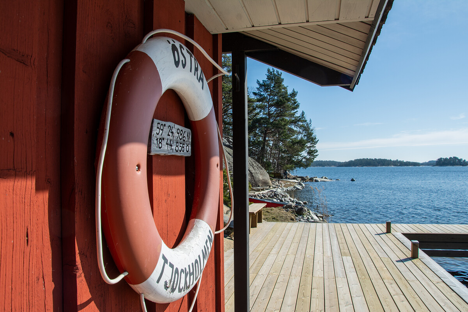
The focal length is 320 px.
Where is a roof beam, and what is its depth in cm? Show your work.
Position in the image: (284, 61)
Edge pixels: (222, 37), (350, 84)
Apparent size = sqrt((350 - 222)^2 + (84 - 37)^2) = 136 px
Actual size ≈ 149.2 cm
Distance = focal length * actual size / apparent size = 320 * 149.2 / 136 = 351.1 cm
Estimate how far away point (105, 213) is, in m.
2.17
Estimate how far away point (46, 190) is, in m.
2.09
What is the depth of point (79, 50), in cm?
214.9
